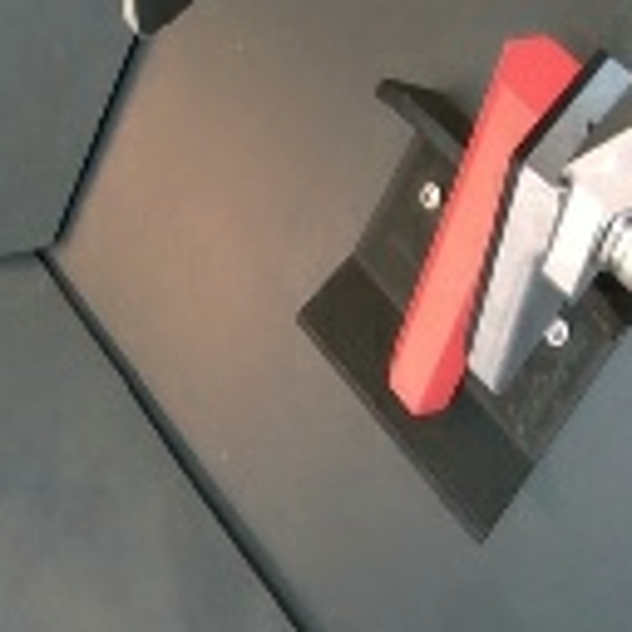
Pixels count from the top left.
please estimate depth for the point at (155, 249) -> 47.2 cm
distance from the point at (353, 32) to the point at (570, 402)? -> 17.5 cm
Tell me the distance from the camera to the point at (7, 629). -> 43.0 cm
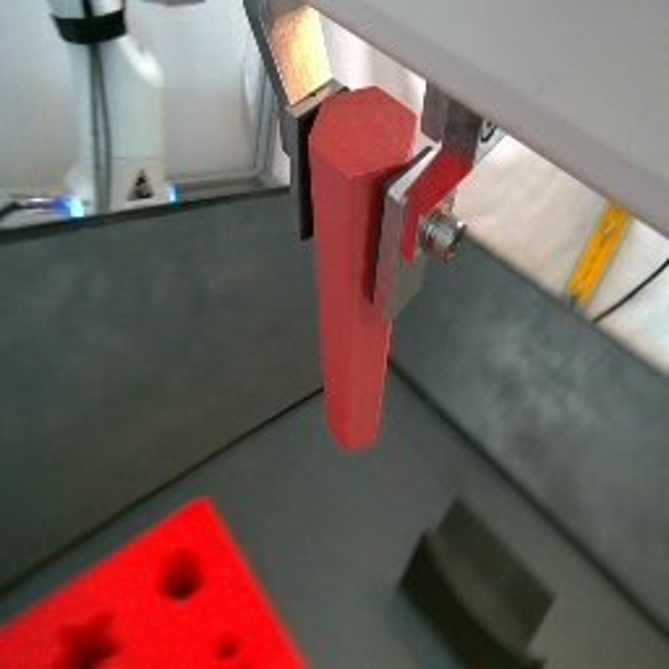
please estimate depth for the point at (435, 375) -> 62.4 cm
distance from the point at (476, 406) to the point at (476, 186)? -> 30.5 cm
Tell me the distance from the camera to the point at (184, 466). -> 43.7 cm
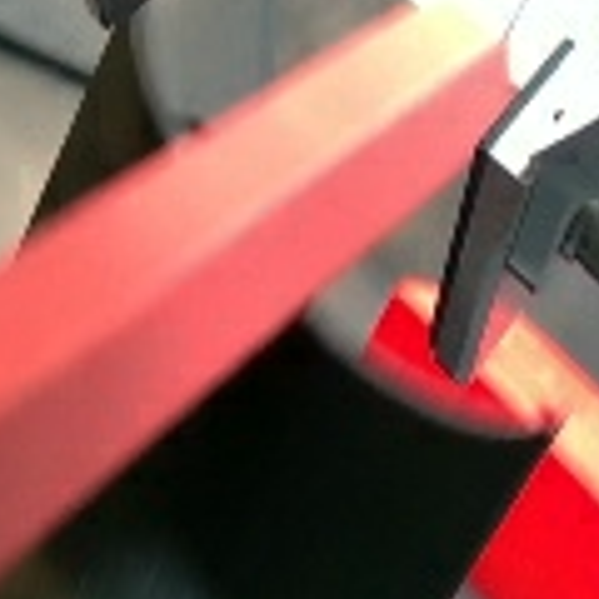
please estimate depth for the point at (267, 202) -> 13.2 cm
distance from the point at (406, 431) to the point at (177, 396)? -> 4.9 cm
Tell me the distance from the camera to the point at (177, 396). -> 12.4 cm
